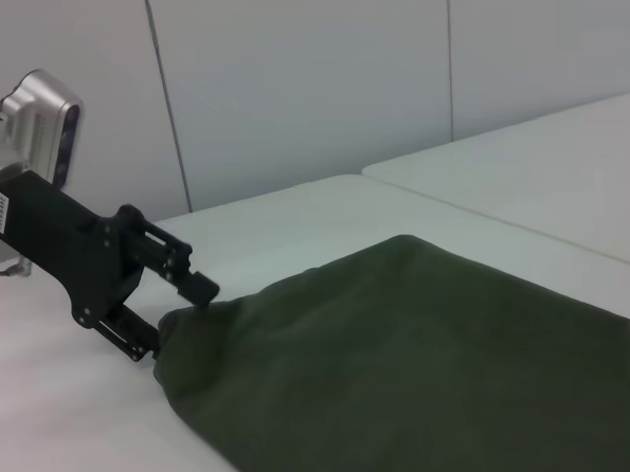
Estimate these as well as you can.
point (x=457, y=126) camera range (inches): 36.8
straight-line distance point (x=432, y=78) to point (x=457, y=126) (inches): 3.4
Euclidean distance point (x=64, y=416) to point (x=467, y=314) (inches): 10.6
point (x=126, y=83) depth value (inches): 28.1
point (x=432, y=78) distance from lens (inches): 35.0
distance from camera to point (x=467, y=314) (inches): 17.5
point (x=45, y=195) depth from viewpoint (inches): 16.3
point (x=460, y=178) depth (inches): 29.8
